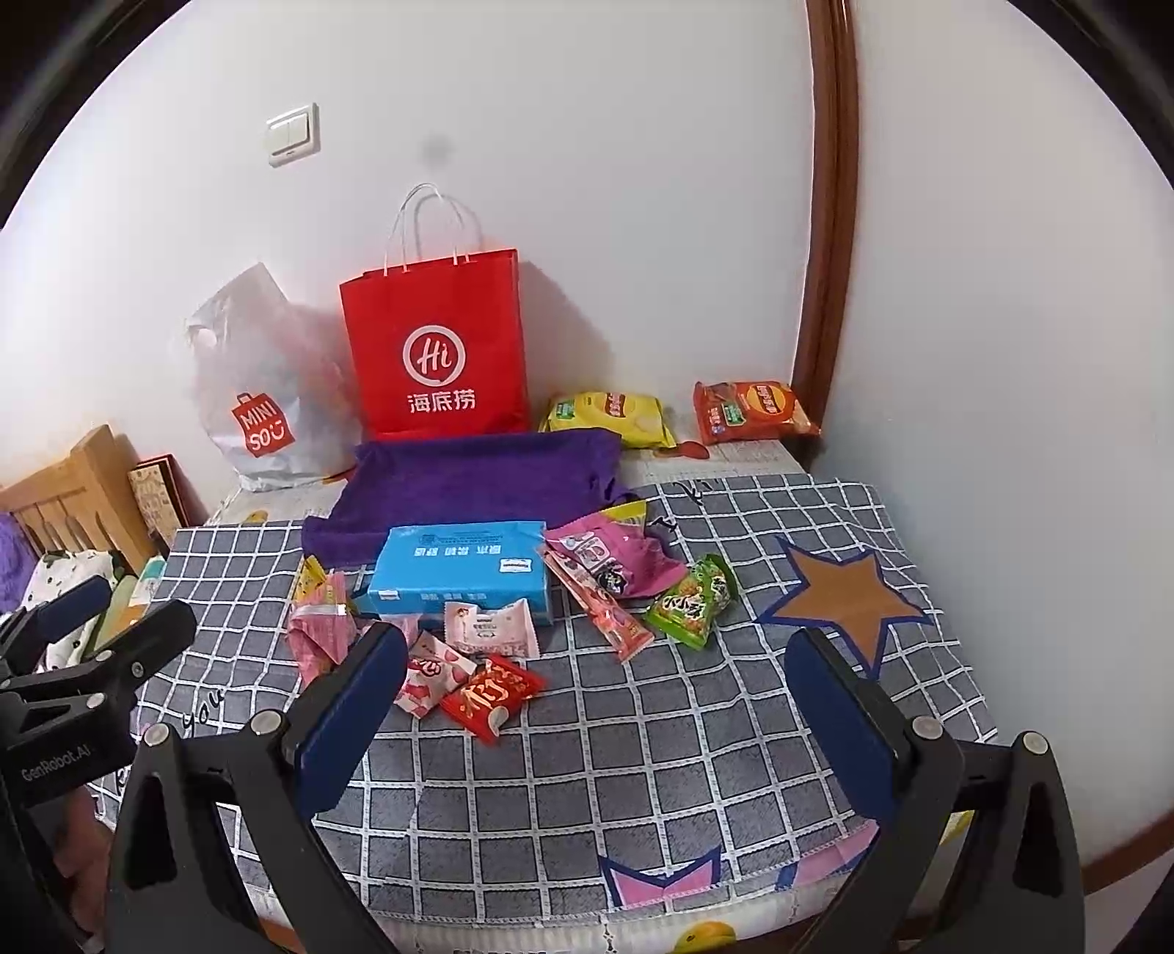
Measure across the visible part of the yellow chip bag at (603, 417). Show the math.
Real size ≈ 16.7 cm
Endpoints: (548, 413), (665, 423)
Size in the image = √((665 − 548)² + (423 − 413)²) = 117 px
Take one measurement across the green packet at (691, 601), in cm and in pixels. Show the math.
Real size ≈ 7.8 cm
Endpoints: (670, 635), (721, 557)
Size in the image = √((721 − 670)² + (635 − 557)²) = 93 px
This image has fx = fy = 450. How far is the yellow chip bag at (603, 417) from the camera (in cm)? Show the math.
Depth = focal length × real size ÷ size in the image = 450 × 16.7 ÷ 117 = 64.2 cm
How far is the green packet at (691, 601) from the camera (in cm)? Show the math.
Depth = focal length × real size ÷ size in the image = 450 × 7.8 ÷ 93 = 37.7 cm
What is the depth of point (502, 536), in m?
0.39
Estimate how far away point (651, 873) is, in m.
0.21
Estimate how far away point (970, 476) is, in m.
0.39
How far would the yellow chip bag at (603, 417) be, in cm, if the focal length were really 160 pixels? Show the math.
Depth = focal length × real size ÷ size in the image = 160 × 16.7 ÷ 117 = 22.8 cm
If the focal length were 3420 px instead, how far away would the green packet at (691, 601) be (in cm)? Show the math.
Depth = focal length × real size ÷ size in the image = 3420 × 7.8 ÷ 93 = 286.8 cm
